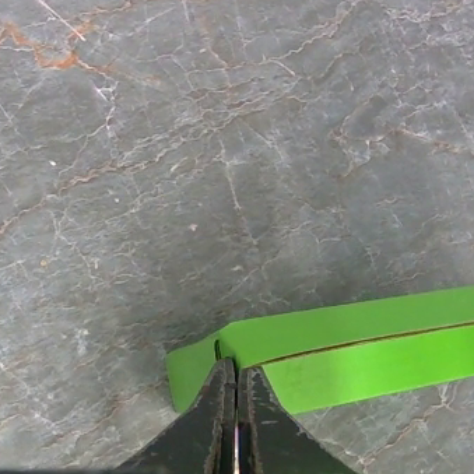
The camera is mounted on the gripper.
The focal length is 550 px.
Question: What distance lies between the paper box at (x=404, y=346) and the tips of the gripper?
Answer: 5.9 cm

